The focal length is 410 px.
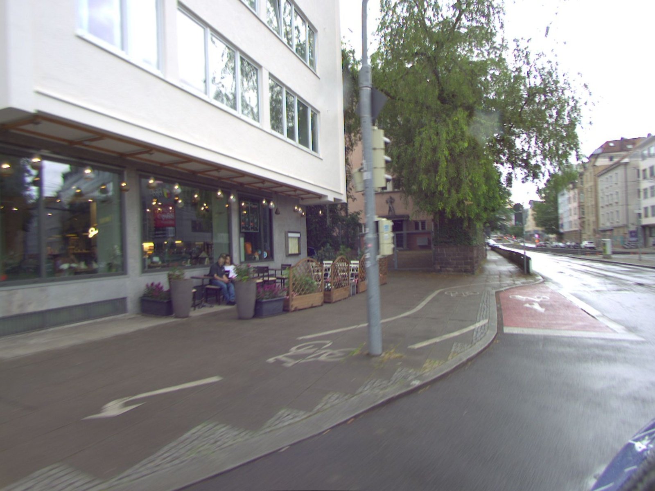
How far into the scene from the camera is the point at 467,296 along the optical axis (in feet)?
37.5

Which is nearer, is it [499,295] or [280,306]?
[280,306]

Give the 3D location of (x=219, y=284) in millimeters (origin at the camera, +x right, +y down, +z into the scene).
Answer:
(-2746, 963, 10243)

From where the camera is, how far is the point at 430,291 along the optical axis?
12894 mm

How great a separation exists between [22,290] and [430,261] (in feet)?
72.1

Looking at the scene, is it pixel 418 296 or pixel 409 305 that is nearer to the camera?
pixel 409 305

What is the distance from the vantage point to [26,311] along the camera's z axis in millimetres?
6478

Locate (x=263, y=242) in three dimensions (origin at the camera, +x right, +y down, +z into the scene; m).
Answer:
(-2.19, -0.08, 13.80)

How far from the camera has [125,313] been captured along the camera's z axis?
8.32 meters

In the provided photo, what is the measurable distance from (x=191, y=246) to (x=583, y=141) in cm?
1954

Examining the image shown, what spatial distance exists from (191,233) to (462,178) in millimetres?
11824

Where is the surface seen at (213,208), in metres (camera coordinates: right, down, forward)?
(-3.47, -1.07, 12.24)

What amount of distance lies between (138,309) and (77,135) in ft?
11.9

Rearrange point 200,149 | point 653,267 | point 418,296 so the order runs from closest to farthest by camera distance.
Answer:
point 200,149
point 418,296
point 653,267

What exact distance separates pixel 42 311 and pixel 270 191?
8.63 metres

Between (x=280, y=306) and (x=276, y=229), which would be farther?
(x=276, y=229)

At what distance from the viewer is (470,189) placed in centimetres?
1728

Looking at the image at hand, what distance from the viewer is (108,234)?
854cm

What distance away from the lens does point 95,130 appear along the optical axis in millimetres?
6594

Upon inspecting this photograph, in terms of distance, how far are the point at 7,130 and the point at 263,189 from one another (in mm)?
8319

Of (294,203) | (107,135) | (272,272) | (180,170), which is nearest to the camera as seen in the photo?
(107,135)

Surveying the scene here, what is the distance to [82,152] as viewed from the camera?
748 cm

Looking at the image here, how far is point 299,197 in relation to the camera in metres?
16.6
